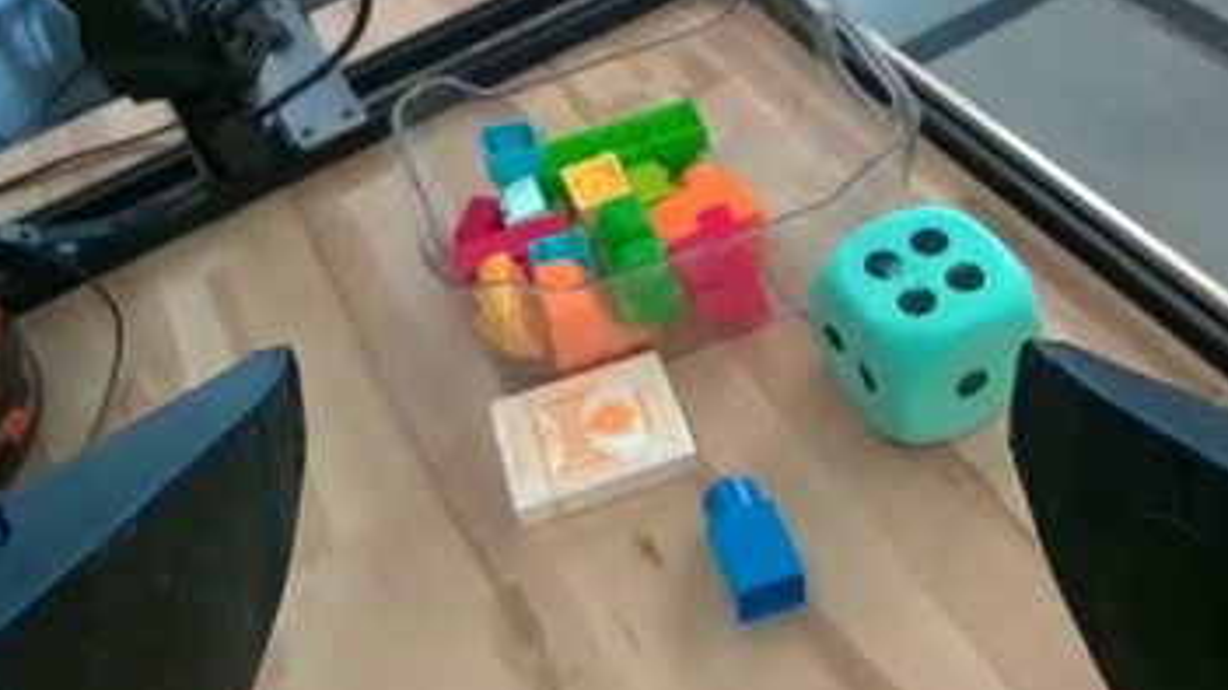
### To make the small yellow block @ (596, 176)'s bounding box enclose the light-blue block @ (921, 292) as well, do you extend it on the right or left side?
Right

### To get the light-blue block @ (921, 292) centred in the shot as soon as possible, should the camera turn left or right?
Right

